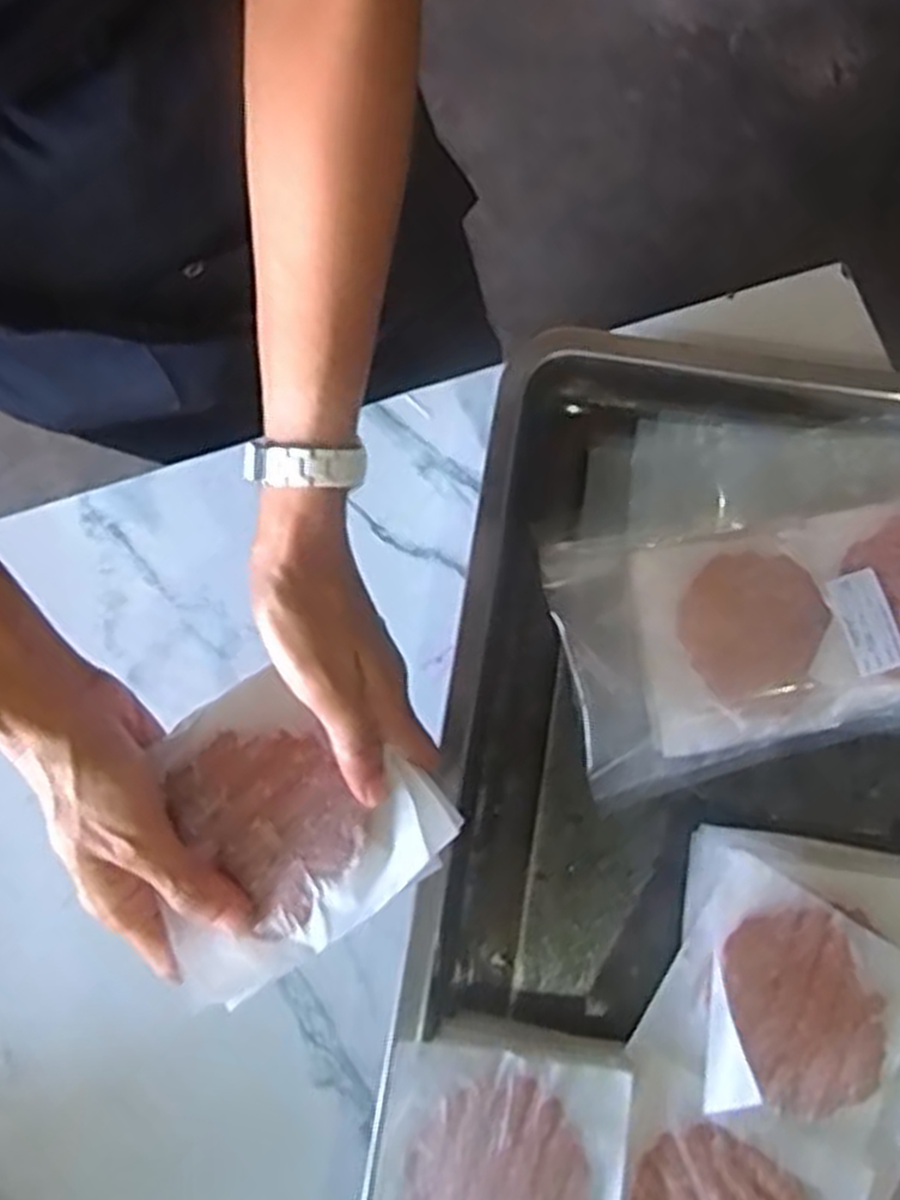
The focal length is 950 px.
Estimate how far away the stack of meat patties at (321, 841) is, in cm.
38.4
